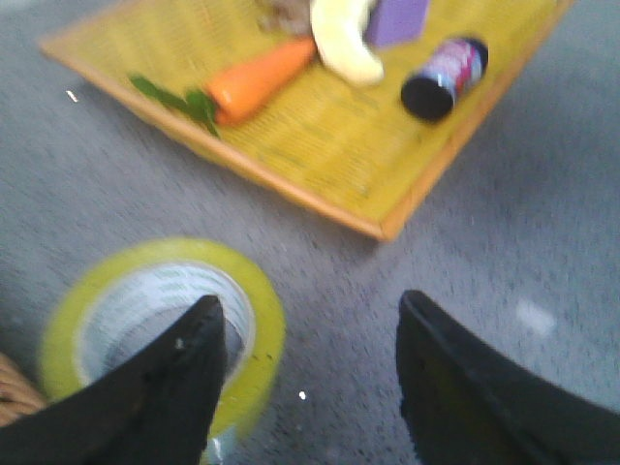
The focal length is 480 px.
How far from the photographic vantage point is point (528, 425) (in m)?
0.060

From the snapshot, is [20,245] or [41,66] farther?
[41,66]

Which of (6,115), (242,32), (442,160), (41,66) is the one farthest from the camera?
(242,32)

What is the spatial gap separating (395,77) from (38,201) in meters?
0.313

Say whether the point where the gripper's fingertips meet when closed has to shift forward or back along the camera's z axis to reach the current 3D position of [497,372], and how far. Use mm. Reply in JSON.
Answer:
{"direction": "back", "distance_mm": 39}

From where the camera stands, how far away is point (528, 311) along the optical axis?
1.028 ft

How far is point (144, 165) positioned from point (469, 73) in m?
0.271

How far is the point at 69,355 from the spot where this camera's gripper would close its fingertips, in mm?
149

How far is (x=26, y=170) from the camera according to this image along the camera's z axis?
33.8cm

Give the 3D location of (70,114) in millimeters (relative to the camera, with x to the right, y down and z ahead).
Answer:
(-188, -77, 376)

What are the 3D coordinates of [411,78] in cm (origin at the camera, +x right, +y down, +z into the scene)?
(8.3, -11.1, 39.6)

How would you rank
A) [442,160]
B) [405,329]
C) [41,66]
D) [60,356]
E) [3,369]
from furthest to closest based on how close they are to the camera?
1. [41,66]
2. [442,160]
3. [60,356]
4. [3,369]
5. [405,329]

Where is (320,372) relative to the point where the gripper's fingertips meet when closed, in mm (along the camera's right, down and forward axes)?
(6, 57, 155)

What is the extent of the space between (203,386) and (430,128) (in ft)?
1.158

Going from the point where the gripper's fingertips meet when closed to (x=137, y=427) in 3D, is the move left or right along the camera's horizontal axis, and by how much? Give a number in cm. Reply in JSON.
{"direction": "left", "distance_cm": 2.1}

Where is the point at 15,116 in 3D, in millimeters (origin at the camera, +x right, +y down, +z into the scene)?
(-226, -74, 369)

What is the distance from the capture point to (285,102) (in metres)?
0.406

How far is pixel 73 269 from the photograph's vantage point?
295mm

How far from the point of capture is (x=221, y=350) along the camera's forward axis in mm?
108

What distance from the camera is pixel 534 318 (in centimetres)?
31.0

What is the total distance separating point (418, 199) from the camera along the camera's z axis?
280 mm

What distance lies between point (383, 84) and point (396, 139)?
0.071 meters

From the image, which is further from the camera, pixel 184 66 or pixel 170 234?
pixel 184 66

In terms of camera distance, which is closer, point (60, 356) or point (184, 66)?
point (60, 356)

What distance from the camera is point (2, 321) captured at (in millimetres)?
271

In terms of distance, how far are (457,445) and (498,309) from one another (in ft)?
0.834

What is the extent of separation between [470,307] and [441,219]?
0.073 metres
